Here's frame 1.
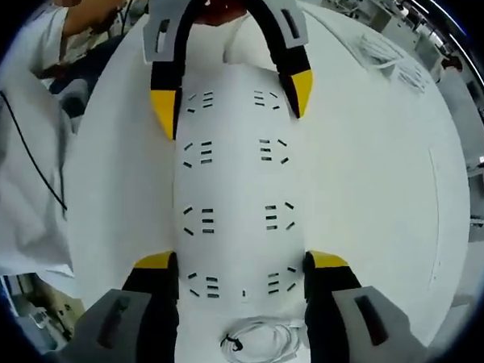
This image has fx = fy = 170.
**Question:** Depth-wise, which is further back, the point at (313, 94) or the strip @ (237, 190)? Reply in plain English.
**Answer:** The point at (313, 94), I'd say.

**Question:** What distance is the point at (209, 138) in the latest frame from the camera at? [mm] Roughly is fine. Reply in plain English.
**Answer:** Close to 115 millimetres.

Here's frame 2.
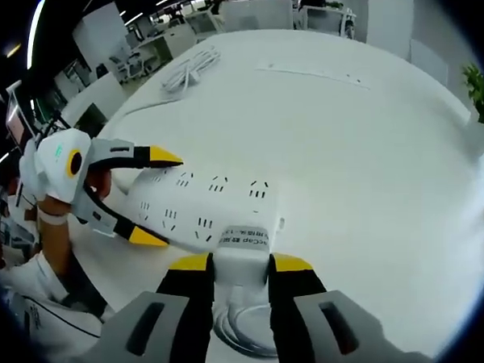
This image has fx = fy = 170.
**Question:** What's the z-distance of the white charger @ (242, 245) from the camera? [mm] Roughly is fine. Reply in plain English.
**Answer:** It's about 104 millimetres away.

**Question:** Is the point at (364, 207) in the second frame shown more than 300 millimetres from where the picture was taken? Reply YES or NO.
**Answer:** NO

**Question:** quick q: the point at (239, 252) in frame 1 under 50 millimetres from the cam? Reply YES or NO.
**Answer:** NO

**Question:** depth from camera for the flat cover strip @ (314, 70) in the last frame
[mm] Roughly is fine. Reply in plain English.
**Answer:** Somewhere near 333 millimetres.

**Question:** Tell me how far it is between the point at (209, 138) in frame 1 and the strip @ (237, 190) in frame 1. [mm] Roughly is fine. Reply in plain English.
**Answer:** Just about 42 millimetres.

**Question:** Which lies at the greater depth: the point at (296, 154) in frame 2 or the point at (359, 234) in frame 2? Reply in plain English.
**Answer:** The point at (296, 154) in frame 2 is further.

